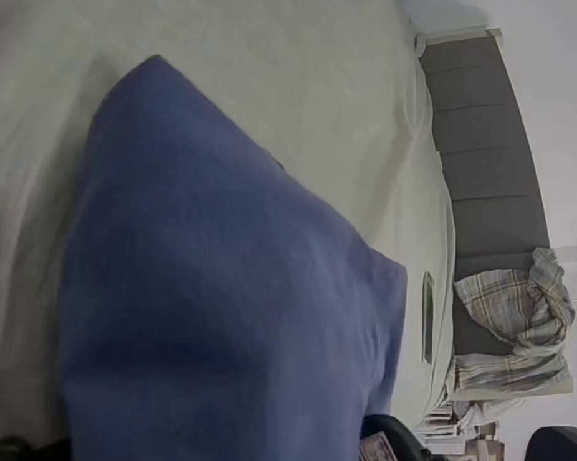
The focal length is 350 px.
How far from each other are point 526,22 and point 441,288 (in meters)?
1.121

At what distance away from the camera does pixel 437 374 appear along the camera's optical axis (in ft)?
2.119

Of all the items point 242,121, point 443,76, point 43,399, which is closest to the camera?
point 43,399

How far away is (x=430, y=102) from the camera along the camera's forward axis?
38.40 inches

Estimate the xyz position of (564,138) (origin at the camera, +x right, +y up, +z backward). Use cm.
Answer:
(159.1, 58.6, -162.2)

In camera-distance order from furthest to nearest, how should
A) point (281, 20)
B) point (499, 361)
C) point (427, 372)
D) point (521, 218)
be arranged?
1. point (521, 218)
2. point (499, 361)
3. point (427, 372)
4. point (281, 20)

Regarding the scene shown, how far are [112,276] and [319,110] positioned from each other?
0.191m

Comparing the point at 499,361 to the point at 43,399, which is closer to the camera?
the point at 43,399

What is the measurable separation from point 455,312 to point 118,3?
87.4 centimetres

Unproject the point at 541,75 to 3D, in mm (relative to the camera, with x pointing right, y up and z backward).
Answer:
(1101, 732, -1229)

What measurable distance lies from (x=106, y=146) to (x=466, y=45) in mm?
1320

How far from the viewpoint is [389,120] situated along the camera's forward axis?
40.6 centimetres

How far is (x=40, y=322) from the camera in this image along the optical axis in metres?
0.069

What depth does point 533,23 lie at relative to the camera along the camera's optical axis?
3.229 ft

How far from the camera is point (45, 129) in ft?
0.237

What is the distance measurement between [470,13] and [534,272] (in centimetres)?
95.8

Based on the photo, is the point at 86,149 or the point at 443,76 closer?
the point at 86,149

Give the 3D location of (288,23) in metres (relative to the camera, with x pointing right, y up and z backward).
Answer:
(-0.003, 0.128, -0.197)

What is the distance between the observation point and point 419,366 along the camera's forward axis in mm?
512

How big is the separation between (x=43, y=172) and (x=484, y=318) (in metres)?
0.874

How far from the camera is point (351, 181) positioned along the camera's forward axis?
0.275 metres

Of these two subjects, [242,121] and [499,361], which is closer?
[242,121]

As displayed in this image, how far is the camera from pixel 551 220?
9.044 ft
